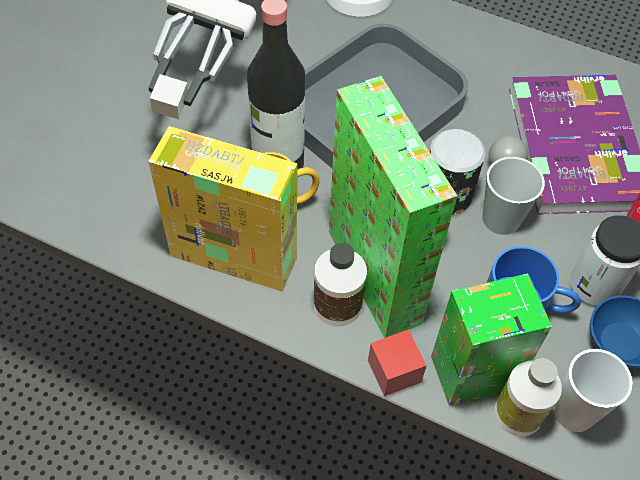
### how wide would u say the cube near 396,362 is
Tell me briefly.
roughly 6.4 cm

